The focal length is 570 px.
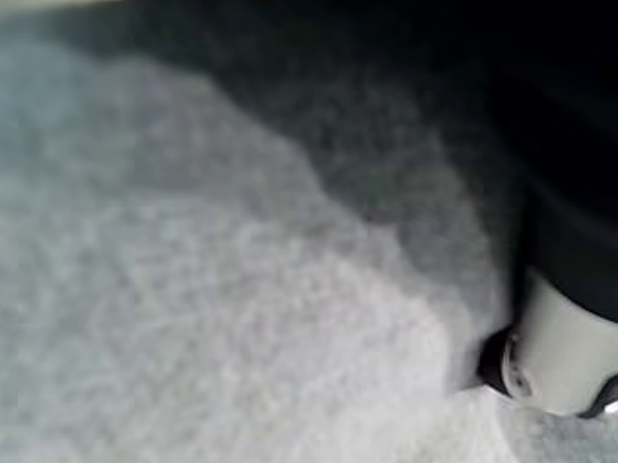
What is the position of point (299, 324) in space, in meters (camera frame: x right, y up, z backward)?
(-0.001, -0.013, -0.080)

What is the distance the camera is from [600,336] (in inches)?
2.76

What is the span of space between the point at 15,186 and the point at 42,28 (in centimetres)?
2.0

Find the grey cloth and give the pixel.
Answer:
[240,458]

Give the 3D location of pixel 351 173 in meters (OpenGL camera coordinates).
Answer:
(0.006, 0.008, -0.083)

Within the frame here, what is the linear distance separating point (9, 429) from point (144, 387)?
15mm

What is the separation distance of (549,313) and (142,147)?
58 mm

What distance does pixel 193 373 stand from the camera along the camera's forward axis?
0.245 feet

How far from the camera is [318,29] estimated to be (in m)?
0.082

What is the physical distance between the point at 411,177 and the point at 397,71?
0.56 inches

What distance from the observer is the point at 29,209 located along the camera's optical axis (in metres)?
0.075

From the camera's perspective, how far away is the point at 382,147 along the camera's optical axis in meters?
0.084

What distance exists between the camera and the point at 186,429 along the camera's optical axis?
0.073 m

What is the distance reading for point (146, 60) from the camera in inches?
3.17

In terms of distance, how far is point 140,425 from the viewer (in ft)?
0.236
